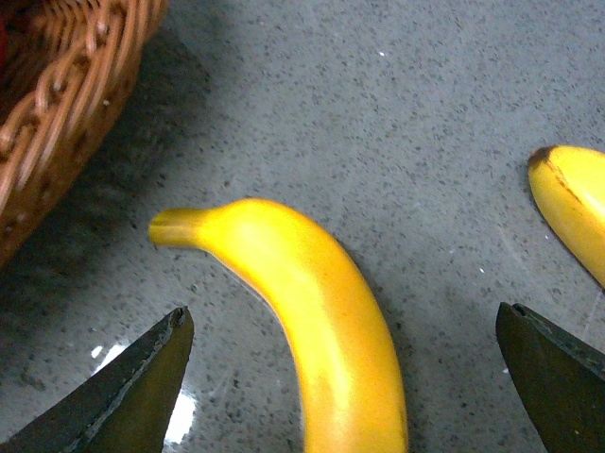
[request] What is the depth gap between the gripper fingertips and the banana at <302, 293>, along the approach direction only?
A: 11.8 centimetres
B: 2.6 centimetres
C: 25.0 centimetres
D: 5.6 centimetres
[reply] B: 2.6 centimetres
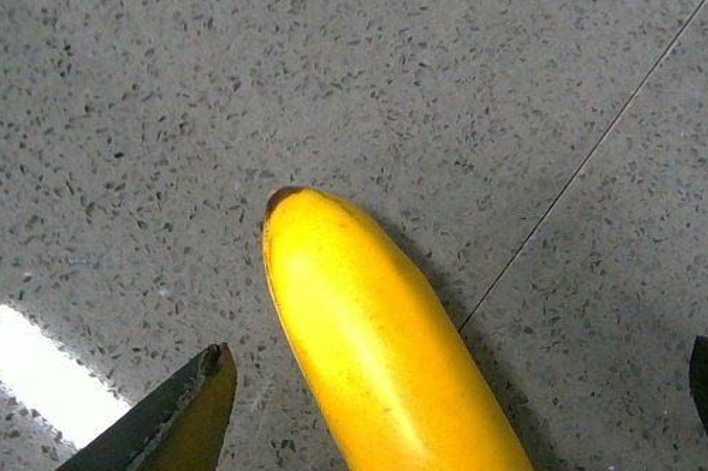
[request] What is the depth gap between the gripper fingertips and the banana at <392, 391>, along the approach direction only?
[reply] 1.0 centimetres
